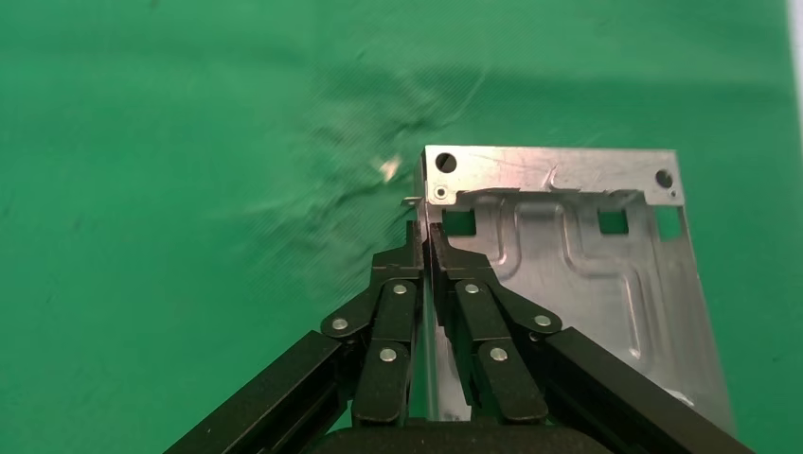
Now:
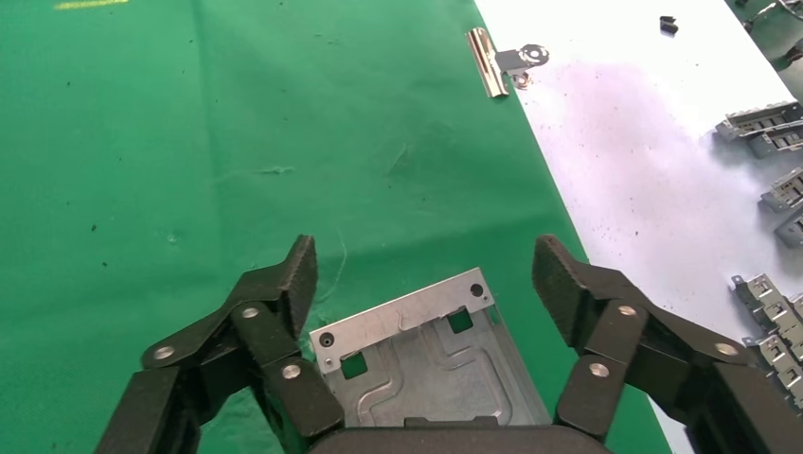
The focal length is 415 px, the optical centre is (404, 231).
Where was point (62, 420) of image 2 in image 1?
[95, 190]
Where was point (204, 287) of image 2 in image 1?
[287, 67]
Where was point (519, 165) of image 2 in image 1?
[755, 7]
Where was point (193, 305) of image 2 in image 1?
[270, 88]
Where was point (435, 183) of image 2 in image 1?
[626, 4]
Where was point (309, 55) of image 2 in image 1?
out of view
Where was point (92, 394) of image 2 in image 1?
[132, 169]
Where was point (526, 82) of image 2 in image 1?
out of view
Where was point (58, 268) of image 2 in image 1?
out of view
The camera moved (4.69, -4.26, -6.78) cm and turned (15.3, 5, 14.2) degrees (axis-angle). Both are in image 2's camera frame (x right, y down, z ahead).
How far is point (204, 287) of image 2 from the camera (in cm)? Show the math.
Same point in image 1: (287, 67)
Lens distortion: small
With the camera's turn undone = (287, 67) rotated by (-15.3, -5, -14.2) degrees = (232, 218)
Parallax in y = 218 - 287 = -69 px
Pixels from centre = 218 - 231 = -13 px
Depth = (focal length * move down - pixels from centre * move ahead) / parallax = (415 * (-4.26) - (-13) * (-6.78)) / (-69) = (-1767.9 - 88.14) / (-69) = -1856.04 / (-69) = 26.9 cm
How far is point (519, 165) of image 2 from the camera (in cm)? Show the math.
Same point in image 1: (755, 7)
Lens distortion: small
With the camera's turn undone = (755, 7) rotated by (-15.3, -5, -14.2) degrees = (622, 83)
Parallax in x = 622 - 519 = 103 px
Pixels from centre = 622 - 404 = 218 px
Depth = (focal length * move right - pixels from centre * move ahead) / parallax = (415 * 4.69 - 218 * (-6.78)) / 103 = (1946.35 - (-1478.04)) / 103 = 3424.39 / 103 = 33.2 cm
